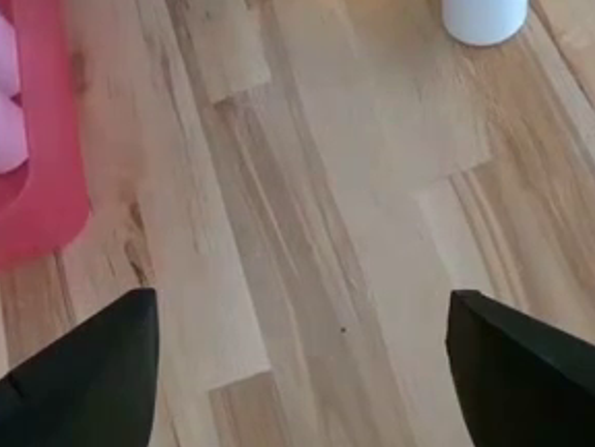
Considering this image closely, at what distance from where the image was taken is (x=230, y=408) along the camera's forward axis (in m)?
0.304

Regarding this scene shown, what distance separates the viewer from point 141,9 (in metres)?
0.391

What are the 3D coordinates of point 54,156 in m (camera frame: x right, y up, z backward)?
(-0.121, 0.033, -0.325)

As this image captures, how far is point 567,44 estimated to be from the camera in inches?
12.70

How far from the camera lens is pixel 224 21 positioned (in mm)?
373

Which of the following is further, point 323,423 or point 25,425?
point 323,423

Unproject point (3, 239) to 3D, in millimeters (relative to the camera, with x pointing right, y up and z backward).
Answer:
(-143, -8, -317)

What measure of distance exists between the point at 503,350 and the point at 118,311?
52 millimetres

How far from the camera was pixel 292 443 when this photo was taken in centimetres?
29.4

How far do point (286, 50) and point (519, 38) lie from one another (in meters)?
0.117

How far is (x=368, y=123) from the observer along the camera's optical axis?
1.093 ft

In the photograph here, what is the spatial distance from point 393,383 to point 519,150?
0.393 feet

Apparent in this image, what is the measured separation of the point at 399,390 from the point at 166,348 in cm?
11.0

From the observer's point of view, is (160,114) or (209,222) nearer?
(209,222)

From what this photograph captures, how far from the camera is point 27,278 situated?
34.9 cm

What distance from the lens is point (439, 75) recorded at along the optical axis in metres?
0.333

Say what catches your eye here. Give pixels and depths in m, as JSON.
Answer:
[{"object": "table", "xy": [445, 241], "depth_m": 0.307}]

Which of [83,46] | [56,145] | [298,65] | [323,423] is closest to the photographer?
[323,423]
